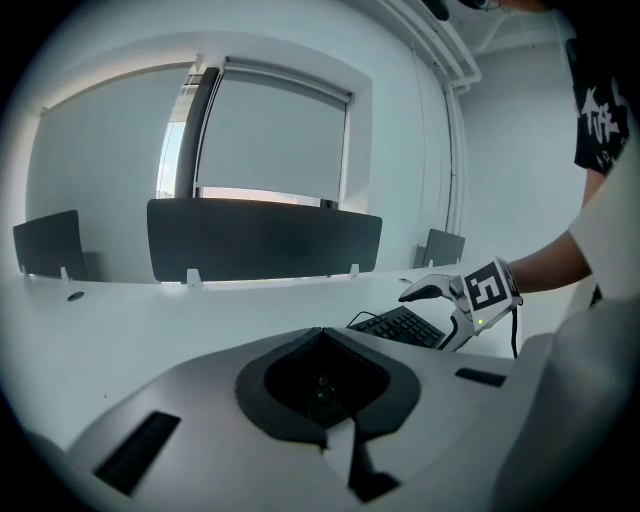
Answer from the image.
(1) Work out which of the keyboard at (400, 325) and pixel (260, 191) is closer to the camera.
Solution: The keyboard at (400, 325) is closer to the camera.
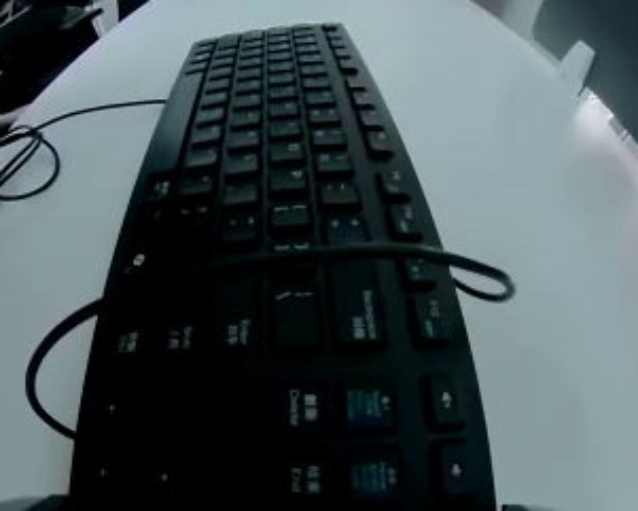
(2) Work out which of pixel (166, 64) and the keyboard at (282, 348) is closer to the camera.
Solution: The keyboard at (282, 348) is closer to the camera.
